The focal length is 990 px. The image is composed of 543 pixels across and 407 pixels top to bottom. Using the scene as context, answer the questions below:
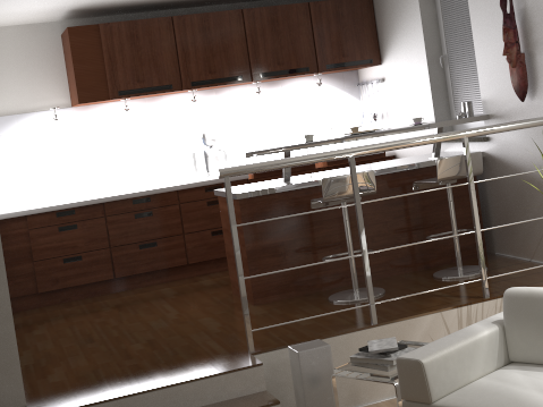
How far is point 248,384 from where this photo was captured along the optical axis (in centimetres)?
541

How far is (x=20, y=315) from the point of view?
26.4ft

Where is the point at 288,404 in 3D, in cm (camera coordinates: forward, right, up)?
(574, 10, -113)

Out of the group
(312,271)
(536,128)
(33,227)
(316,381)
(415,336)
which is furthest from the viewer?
(33,227)

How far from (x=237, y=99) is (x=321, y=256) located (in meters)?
2.63

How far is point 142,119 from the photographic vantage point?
902 centimetres

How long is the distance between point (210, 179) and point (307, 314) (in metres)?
2.47

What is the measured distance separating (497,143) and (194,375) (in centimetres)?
305

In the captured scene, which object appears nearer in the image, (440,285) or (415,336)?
(415,336)

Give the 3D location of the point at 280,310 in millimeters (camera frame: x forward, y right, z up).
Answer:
(6705, 67, -705)

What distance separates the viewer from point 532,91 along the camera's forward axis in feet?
21.6

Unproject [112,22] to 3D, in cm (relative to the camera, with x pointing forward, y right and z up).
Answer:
(892, -141, 162)

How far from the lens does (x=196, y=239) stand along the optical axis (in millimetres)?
8574

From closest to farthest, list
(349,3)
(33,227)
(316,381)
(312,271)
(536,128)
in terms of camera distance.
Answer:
(316,381) → (536,128) → (312,271) → (33,227) → (349,3)

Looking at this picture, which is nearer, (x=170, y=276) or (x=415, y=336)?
(x=415, y=336)

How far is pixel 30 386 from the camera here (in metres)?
5.74

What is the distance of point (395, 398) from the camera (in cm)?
591

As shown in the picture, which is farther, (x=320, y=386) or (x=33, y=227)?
(x=33, y=227)

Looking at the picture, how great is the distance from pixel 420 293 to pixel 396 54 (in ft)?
10.7

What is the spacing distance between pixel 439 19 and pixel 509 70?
1477mm

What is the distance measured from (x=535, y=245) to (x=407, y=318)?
4.90 feet

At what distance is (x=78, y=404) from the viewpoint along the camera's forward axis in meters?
5.20

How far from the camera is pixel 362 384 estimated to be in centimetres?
586
